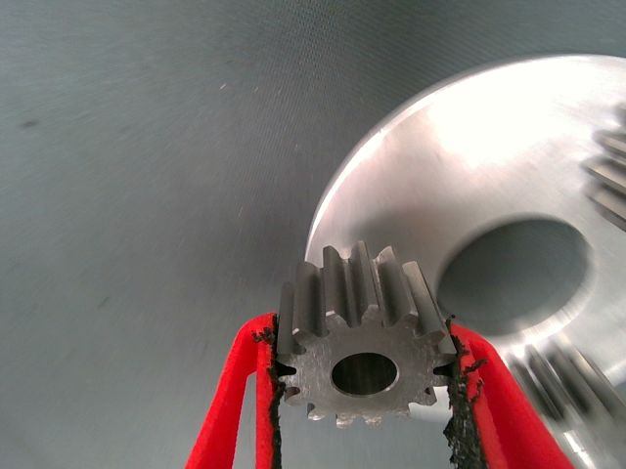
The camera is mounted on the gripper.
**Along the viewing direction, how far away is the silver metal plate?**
0.112 metres

